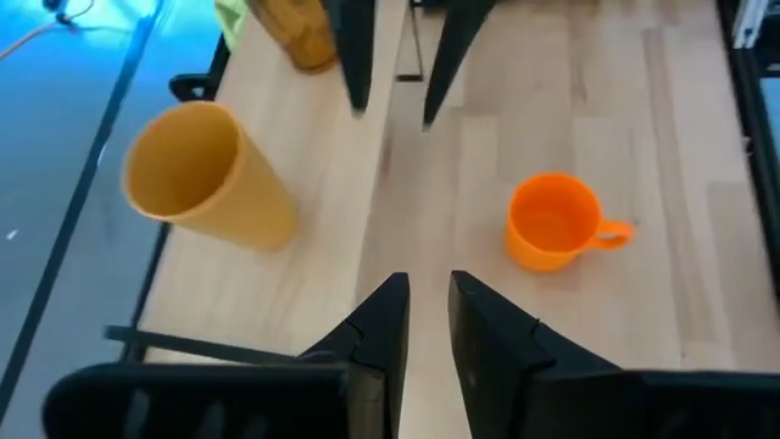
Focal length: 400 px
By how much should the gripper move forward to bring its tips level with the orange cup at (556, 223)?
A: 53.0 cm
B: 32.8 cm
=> B: 32.8 cm
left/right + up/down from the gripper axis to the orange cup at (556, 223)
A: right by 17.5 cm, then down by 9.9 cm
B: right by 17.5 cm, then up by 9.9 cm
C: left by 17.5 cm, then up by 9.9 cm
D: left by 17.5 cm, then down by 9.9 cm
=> A: right by 17.5 cm, then down by 9.9 cm
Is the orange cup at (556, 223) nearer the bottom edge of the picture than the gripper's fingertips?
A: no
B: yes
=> A: no
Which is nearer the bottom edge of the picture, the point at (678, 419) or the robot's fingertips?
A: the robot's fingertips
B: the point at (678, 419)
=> B: the point at (678, 419)
